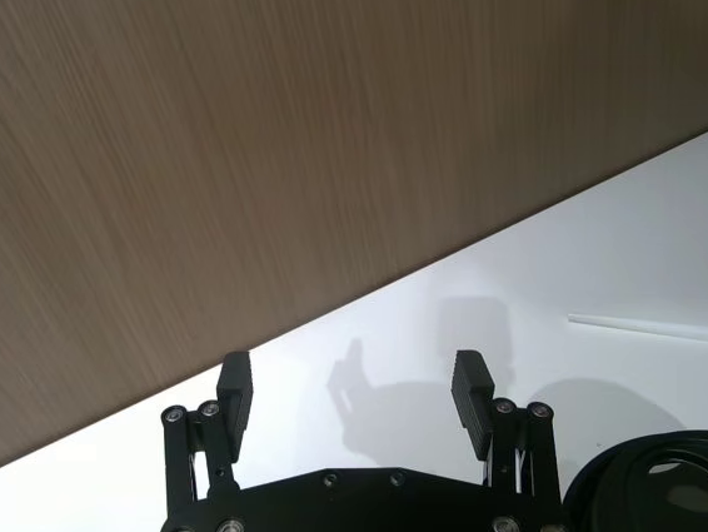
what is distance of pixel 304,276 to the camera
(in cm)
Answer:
That's 41.4 cm.
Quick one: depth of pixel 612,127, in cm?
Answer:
Around 52.0 cm.
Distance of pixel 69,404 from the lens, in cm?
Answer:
Roughly 35.8 cm from the viewpoint.
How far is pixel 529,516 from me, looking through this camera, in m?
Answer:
Roughly 0.114 m.
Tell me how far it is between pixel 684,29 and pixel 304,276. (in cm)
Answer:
Estimated: 46.7 cm.
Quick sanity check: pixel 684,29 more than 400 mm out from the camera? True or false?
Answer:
True
